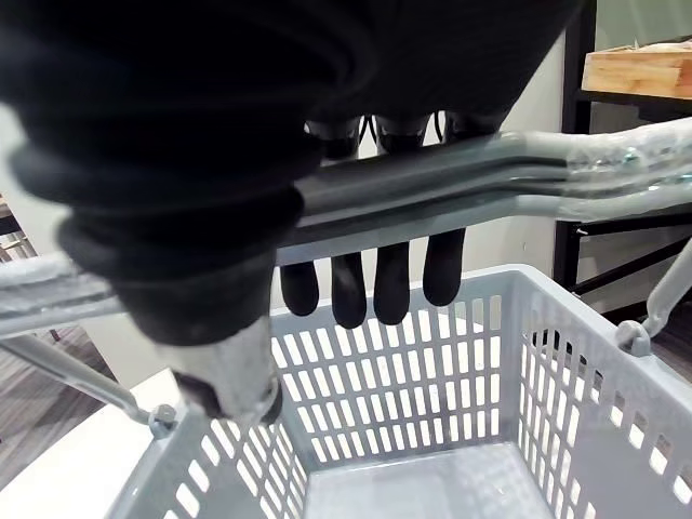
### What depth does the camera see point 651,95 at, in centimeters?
Roughly 44.9 cm.

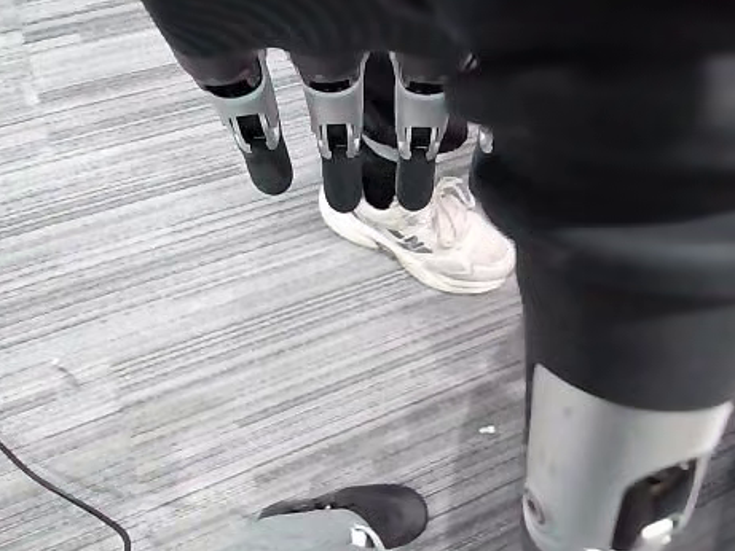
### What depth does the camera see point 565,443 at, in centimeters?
Roughly 7.8 cm.

